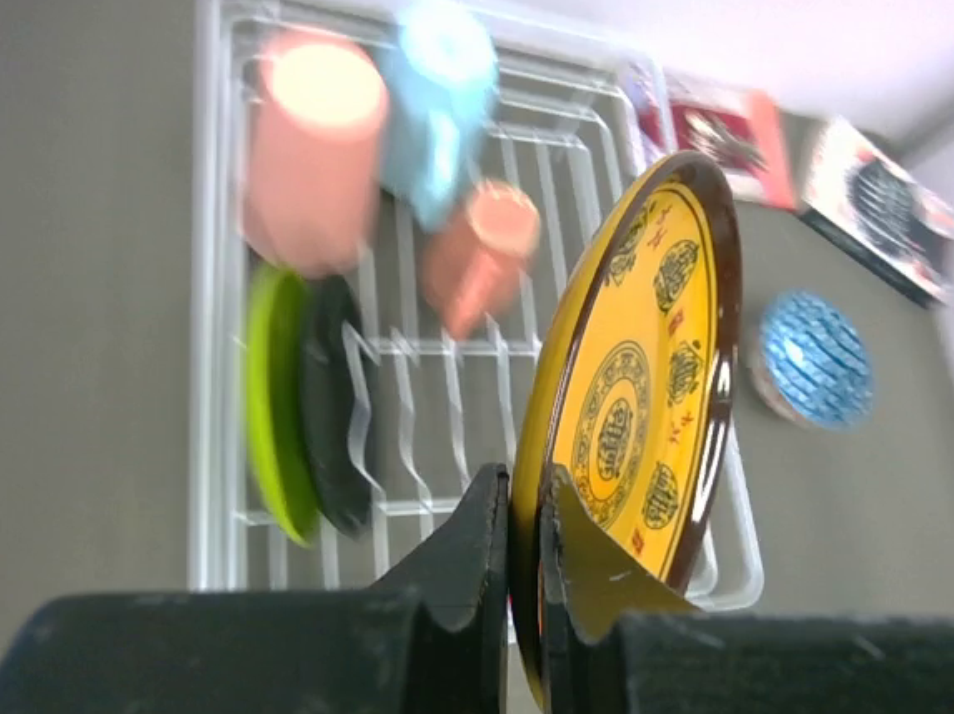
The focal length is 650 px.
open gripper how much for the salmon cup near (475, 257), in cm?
roughly 6.2 cm
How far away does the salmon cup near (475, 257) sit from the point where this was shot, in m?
roughly 0.401 m
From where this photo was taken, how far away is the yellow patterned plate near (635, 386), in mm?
roughly 195 mm
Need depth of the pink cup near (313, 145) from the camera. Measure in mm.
roughly 332 mm
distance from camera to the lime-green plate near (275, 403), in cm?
roughly 29.0 cm
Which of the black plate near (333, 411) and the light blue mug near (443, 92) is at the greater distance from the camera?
the light blue mug
